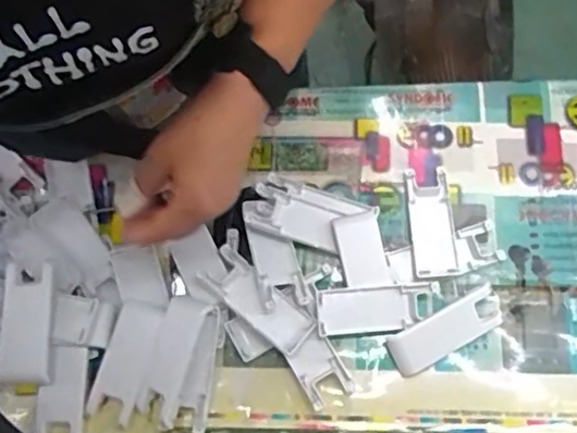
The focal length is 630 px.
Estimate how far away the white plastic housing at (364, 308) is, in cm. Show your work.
Endpoints: (317, 314), (409, 307)
Actual span ≈ 7.9 cm
Apparent span = √((409 - 317)² + (314 - 307)²) = 92 px
Distance = focal length × actual span / apparent span = 630 × 7.9 / 92 = 54.1 cm
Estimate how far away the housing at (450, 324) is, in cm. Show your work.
Endpoints: (392, 360), (499, 300)
Actual span ≈ 10.5 cm
Apparent span = √((499 - 392)² + (360 - 300)²) = 123 px
Distance = focal length × actual span / apparent span = 630 × 10.5 / 123 = 53.8 cm
